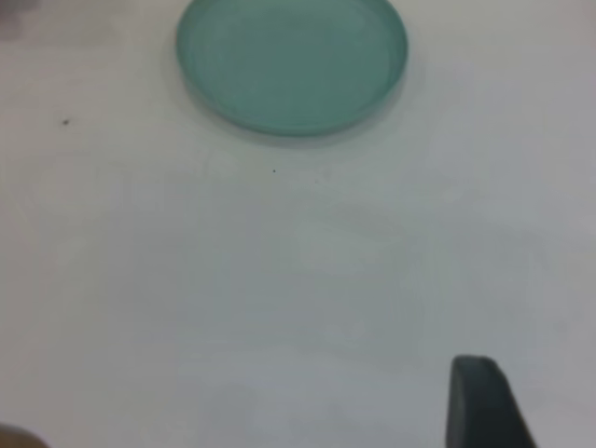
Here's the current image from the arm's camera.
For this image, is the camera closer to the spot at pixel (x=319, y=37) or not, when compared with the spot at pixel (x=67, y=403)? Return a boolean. false
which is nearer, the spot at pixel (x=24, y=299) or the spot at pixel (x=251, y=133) the spot at pixel (x=24, y=299)
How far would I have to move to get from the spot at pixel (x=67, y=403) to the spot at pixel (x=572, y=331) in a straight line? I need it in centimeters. 35 centimeters
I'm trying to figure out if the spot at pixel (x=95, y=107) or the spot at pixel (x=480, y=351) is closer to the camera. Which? the spot at pixel (x=480, y=351)
